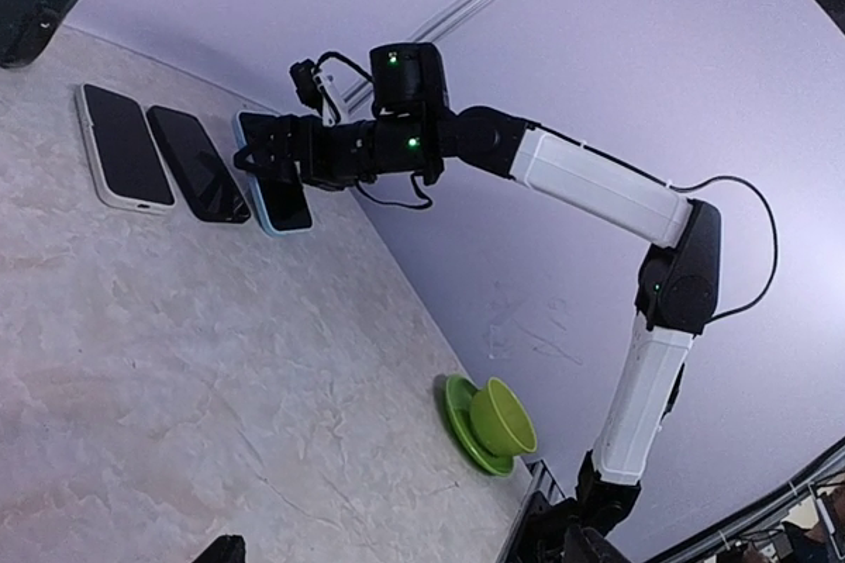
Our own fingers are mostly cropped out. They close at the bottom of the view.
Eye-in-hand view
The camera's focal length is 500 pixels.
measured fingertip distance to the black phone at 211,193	17 in.
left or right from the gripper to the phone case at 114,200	Left.
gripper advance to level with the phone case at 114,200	11 in.
